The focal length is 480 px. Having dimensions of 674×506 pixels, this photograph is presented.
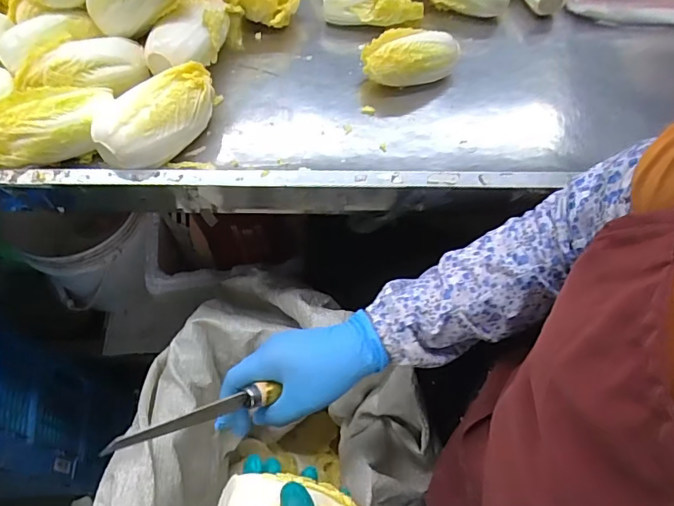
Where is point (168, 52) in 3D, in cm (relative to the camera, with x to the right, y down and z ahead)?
(-18.3, -21.7, 50.7)

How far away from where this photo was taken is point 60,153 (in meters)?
0.471

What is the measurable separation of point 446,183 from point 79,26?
0.438 meters

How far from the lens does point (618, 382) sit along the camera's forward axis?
23.9cm

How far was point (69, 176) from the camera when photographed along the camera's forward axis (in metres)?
0.458

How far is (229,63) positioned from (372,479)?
20.09 inches

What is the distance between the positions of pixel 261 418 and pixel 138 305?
76.2cm

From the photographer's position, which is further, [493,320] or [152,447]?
[152,447]

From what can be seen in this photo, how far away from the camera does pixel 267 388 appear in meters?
0.392

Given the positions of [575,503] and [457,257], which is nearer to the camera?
[575,503]

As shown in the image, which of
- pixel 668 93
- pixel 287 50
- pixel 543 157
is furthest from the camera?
pixel 668 93

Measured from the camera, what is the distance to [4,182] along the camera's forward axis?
0.452 meters

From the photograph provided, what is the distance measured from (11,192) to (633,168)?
54.2cm

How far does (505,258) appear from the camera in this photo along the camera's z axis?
402 millimetres

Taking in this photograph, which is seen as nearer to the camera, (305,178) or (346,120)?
(305,178)

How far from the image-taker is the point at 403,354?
15.51 inches

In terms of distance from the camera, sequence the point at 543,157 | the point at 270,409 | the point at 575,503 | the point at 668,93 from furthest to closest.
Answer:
1. the point at 668,93
2. the point at 543,157
3. the point at 270,409
4. the point at 575,503

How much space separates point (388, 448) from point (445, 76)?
453 millimetres

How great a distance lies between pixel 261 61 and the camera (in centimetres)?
59.2

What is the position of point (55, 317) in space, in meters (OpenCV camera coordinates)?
(-0.639, 0.145, 1.043)

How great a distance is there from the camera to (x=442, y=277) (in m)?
0.418

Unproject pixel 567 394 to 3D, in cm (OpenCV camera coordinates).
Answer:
(12.2, 7.6, 26.5)

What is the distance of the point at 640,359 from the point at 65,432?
949mm
